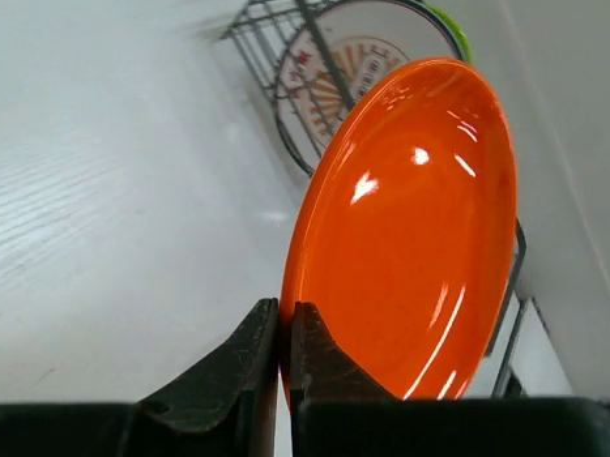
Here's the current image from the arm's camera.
Prompt: Is it the case that pixel (299, 384) lies farther from the camera than pixel (426, 280)? (yes/no)
Response: no

Prompt: Along the viewing direction, how far away is pixel (240, 316) in inches?
Response: approx. 16.4 inches

Prompt: How much farther than pixel (371, 240) is pixel (9, 210) from the camera in inches?
Response: approx. 4.7 inches

Prompt: How far does pixel (576, 347) lie from the point of view of this shot in inches?
Response: approx. 37.4 inches

Prompt: Compute the depth of pixel (493, 440) in camera coordinates. [inches]
Response: approx. 1.2 inches

